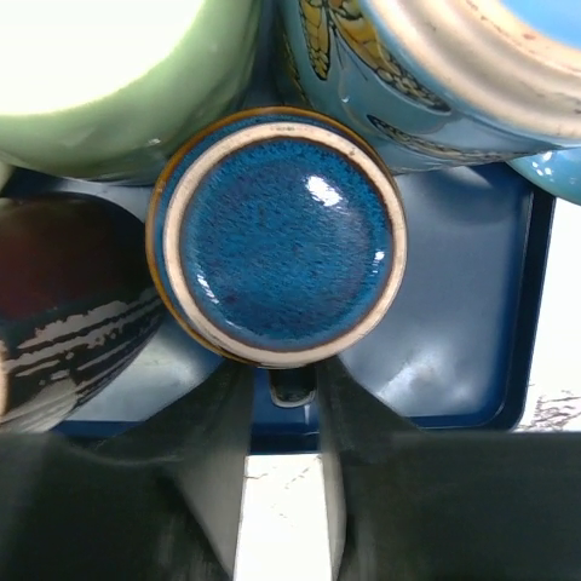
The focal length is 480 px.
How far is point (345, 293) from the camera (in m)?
0.100
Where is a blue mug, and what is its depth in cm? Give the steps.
Location: (277, 236)
Edges: (210, 127), (343, 348)
Size in the image = sqrt((343 - 210)**2 + (348 - 127)**2) = 258 px
True size ~ 5.4 cm
Depth = focal length * true size / size in the image = 480 * 5.4 / 258 = 10.0 cm
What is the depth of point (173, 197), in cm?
9.4
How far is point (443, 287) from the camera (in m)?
0.189
